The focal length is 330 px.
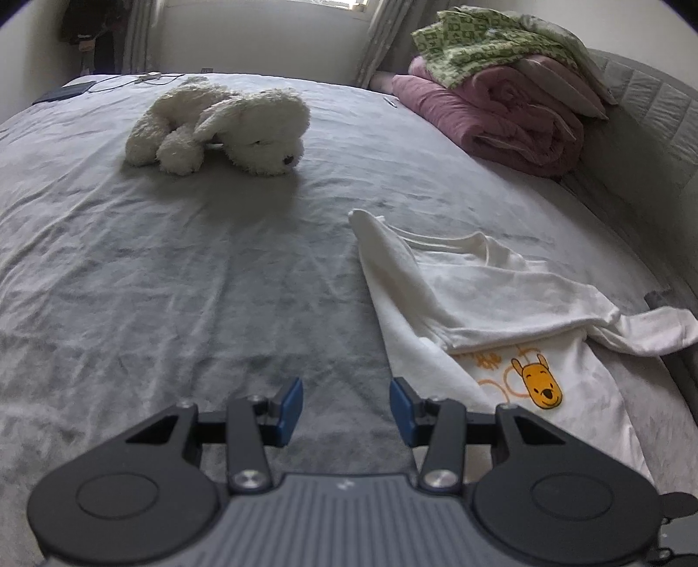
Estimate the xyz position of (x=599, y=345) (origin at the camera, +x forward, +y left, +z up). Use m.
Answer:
(0.331, -0.334, -0.050)

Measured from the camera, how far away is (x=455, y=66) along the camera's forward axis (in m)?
0.745

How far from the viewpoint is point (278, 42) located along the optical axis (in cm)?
163.2

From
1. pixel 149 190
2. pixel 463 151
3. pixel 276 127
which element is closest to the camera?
pixel 149 190

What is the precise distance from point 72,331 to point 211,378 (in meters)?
0.121

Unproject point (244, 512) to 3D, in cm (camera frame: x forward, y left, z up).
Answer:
(5.1, 1.9, -3.9)

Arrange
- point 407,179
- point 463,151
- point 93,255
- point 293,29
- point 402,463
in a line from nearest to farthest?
1. point 402,463
2. point 93,255
3. point 407,179
4. point 463,151
5. point 293,29

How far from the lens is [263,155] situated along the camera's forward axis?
1.277ft

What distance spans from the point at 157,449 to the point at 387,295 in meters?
0.233

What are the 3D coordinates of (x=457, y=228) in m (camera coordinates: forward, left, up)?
(0.432, -0.158, 0.110)

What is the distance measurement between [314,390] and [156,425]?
0.141 meters

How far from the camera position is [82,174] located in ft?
1.054

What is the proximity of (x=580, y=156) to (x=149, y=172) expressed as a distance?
1.252 metres

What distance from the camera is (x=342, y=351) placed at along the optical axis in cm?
24.0

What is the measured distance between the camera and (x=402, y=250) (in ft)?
0.961

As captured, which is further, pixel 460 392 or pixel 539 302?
pixel 539 302

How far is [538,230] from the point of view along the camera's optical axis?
0.529 meters

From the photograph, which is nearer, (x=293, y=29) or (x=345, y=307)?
(x=345, y=307)

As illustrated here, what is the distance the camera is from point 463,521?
0.048 meters

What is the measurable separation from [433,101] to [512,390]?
0.979 meters

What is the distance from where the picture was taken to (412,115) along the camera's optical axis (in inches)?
37.76

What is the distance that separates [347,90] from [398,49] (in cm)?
110.7
